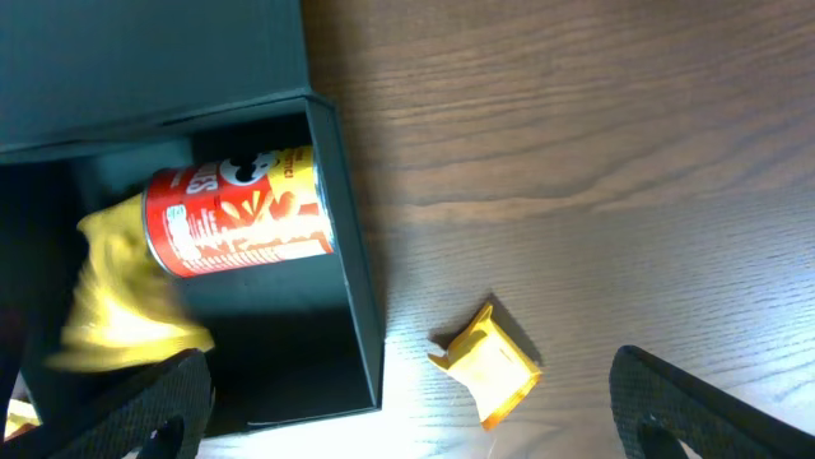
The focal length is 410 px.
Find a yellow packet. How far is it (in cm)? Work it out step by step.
Location: (485, 362)
Edges: (461, 332), (517, 403)
Apparent size = sqrt((517 - 461)^2 + (403 - 332)^2) = 90 px
True size: about 6.8 cm
Depth = focal length * true size / apparent size = 410 * 6.8 / 90 = 31.0 cm
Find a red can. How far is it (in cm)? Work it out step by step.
Location: (236, 216)
Edges: (146, 228), (320, 198)
Apparent size = sqrt((320 - 146)^2 + (228 - 198)^2) = 177 px
True size: about 9.7 cm
Depth = focal length * true size / apparent size = 410 * 9.7 / 177 = 22.5 cm
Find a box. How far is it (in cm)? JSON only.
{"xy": [150, 84], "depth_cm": 20.8}
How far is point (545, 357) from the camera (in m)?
0.325
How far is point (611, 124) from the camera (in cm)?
28.7
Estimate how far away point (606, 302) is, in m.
0.316
